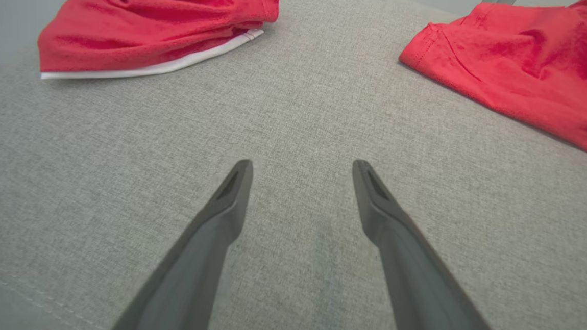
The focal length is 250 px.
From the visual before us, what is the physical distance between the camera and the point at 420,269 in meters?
0.063

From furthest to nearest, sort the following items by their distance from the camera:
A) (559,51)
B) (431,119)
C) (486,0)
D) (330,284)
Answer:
(486,0)
(559,51)
(431,119)
(330,284)

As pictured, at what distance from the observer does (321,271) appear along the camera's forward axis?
0.431 ft

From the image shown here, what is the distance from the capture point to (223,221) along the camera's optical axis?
0.079m

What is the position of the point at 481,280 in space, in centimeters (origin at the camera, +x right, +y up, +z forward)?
(10.3, -6.3, 13.4)

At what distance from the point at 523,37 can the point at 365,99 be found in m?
0.206

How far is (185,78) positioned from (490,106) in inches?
9.71

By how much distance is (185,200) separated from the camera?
141 millimetres

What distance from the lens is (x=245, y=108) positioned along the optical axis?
17.4 centimetres

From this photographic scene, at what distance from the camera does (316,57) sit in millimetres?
213

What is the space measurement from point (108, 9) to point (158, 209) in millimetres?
156

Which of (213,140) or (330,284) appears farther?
(213,140)

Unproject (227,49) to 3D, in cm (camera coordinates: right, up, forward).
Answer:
(-5.4, 9.6, 20.1)

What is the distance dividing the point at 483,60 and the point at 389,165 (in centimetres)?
17.1

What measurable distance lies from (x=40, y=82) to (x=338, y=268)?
0.797 ft

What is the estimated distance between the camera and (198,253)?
0.069m

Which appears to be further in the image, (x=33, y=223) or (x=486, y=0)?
(x=486, y=0)

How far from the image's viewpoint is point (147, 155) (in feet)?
0.496

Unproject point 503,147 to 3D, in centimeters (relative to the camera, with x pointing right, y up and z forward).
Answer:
(15.6, 1.3, 17.9)

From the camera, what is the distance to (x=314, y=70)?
20.2 cm

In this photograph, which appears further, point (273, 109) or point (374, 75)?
point (374, 75)

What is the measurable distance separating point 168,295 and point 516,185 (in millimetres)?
209

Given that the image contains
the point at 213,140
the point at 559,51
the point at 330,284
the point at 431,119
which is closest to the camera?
the point at 330,284
